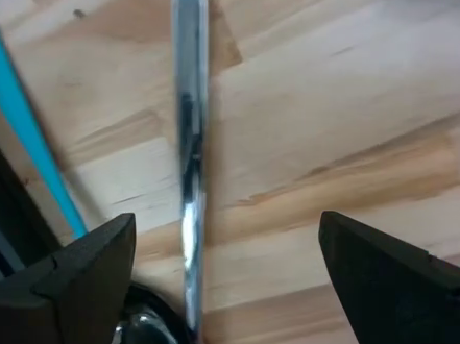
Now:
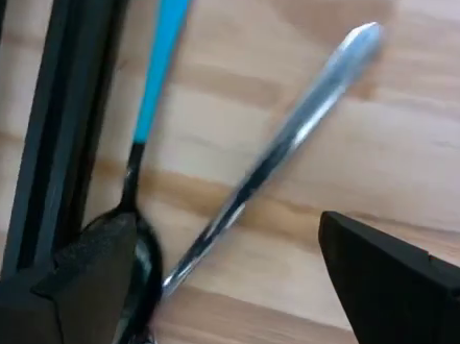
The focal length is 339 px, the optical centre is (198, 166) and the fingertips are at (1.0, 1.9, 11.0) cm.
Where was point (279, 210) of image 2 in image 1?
[237, 212]
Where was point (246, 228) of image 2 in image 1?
[220, 245]
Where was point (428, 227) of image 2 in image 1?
[385, 142]
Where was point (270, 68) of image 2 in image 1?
[132, 96]
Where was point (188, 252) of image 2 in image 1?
[184, 287]
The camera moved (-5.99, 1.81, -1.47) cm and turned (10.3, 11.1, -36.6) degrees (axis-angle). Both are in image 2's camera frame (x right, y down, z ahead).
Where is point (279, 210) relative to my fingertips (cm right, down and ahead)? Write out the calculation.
Same point in image 1: (237, 212)
Lens distortion: small
Corrected for the turn = (237, 212) rotated by (-10.3, -11.1, 36.6) degrees = (119, 267)
Parallax in x = 119 − 279 = -160 px
Pixels from centre = 119 − 198 = -79 px
Depth = (focal length × move right − pixels from centre × move ahead) ÷ parallax = (339 × (-5.99) − (-79) × (-1.47)) ÷ (-160) = (-2030.61 − 116.13) ÷ (-160) = -2146.74 ÷ (-160) = 13.4 cm
Right of the camera = (x − centre x) × depth ÷ focal length = (279 − 198) × 13.4 ÷ 339 = 3.2 cm
Down from the camera = (y − centre y) × depth ÷ focal length = (210 − 166) × 13.4 ÷ 339 = 1.7 cm
Offset = (right, down, depth) − fingertips = (3.2, 1.7, 13.4) − (1.0, 1.9, 11.0) = (2.2, -0.2, 2.4) cm
If I closed now, would that point be between the fingertips? no
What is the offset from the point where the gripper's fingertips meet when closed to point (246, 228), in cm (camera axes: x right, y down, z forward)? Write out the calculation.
Same point in image 1: (220, 245)
Lens distortion: small
Corrected for the turn = (220, 245) rotated by (-10.3, -11.1, 36.6) degrees = (82, 287)
Parallax in x = 82 − 246 = -164 px
Pixels from centre = 82 − 198 = -116 px
Depth = (focal length × move right − pixels from centre × move ahead) ÷ parallax = (339 × (-5.99) − (-116) × (-1.47)) ÷ (-164) = (-2030.61 − 170.52) ÷ (-164) = -2201.13 ÷ (-164) = 13.4 cm
Right of the camera = (x − centre x) × depth ÷ focal length = (246 − 198) × 13.4 ÷ 339 = 1.9 cm
Down from the camera = (y − centre y) × depth ÷ focal length = (228 − 166) × 13.4 ÷ 339 = 2.5 cm
Offset = (right, down, depth) − fingertips = (1.9, 2.5, 13.4) − (1.0, 1.9, 11.0) = (0.9, 0.6, 2.4) cm
If I closed now, would that point be between the fingertips? no
